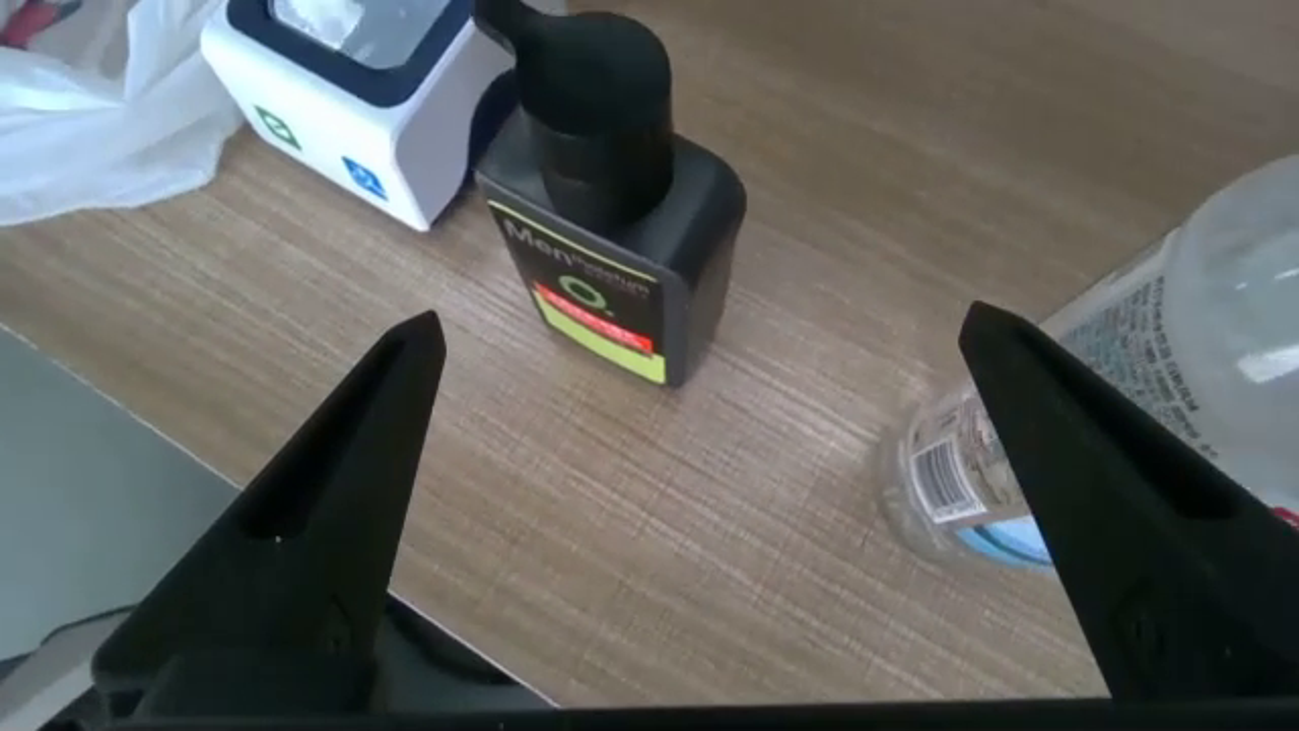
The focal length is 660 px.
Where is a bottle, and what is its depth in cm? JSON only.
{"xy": [616, 202], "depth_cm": 15.2}
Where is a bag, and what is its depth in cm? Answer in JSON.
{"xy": [118, 112], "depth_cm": 24.1}
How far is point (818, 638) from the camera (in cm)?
22.5
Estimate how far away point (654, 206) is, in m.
0.159
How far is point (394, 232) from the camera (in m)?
0.271
